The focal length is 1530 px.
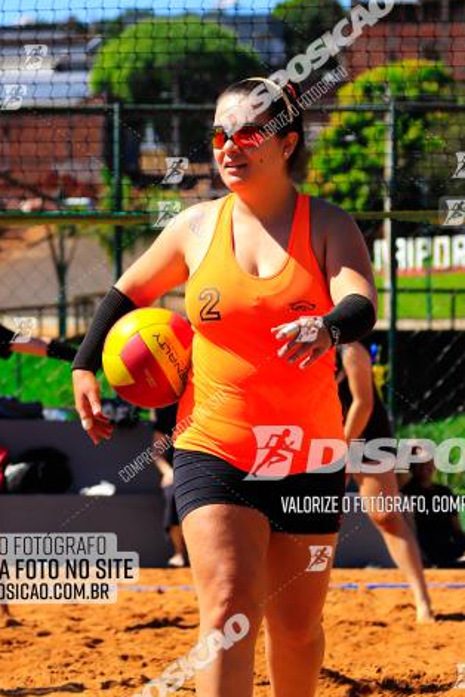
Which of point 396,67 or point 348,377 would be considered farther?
point 396,67

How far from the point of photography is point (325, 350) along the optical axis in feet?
14.2

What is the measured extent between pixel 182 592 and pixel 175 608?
2.34 feet

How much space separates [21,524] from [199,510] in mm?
6914

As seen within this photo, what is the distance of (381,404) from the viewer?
9263mm

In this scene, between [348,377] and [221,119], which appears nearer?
[221,119]

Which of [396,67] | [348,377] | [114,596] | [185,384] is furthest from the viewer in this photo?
[396,67]

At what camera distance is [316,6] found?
119ft

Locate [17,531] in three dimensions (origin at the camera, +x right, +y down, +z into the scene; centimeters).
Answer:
(-158, 134, 1134)

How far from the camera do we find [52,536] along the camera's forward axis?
36.5 ft

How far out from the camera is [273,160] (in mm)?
4758

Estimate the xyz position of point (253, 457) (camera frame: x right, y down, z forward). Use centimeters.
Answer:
(6, 33, 464)

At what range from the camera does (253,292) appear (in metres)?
4.58

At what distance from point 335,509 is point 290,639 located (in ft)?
1.47

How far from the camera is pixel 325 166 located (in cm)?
1804

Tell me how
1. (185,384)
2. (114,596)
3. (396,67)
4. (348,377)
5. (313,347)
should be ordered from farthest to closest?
(396,67)
(114,596)
(348,377)
(185,384)
(313,347)

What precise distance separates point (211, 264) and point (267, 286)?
0.20 m

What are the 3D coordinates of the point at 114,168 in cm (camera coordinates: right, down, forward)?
(-89, -136, 1152)

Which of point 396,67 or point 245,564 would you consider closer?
point 245,564

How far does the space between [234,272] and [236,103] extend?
53 centimetres

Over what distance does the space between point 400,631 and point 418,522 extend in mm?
2885

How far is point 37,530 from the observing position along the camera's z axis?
1133 cm

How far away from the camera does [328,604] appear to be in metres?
9.56
